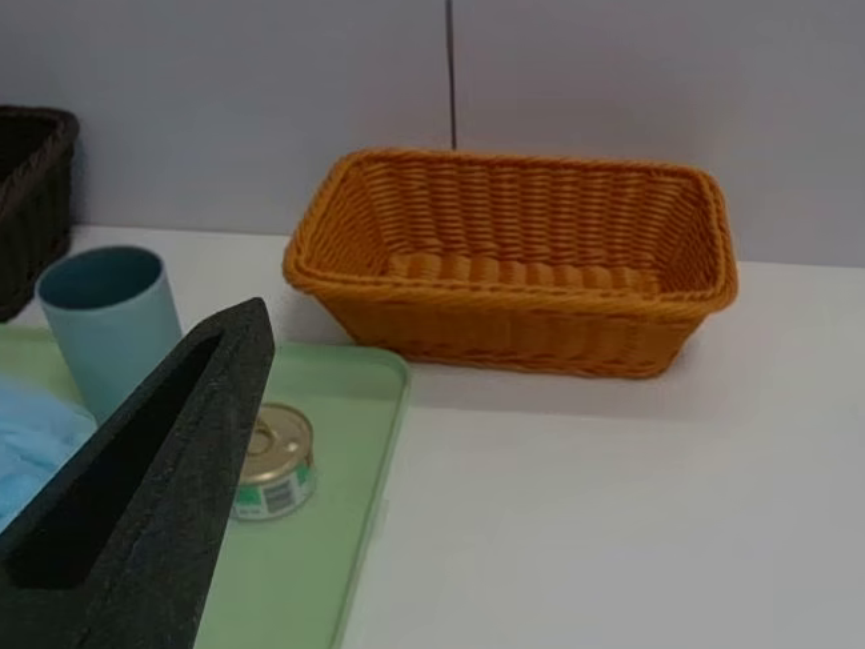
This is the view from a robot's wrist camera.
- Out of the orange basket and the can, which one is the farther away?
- The orange basket
